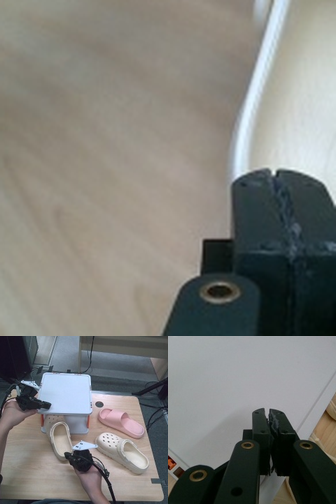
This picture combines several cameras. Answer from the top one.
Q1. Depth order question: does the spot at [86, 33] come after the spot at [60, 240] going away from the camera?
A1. yes

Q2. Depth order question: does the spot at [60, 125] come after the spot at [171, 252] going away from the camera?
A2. yes

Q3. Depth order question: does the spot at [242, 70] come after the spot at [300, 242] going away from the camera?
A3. yes

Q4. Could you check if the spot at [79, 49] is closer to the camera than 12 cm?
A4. no

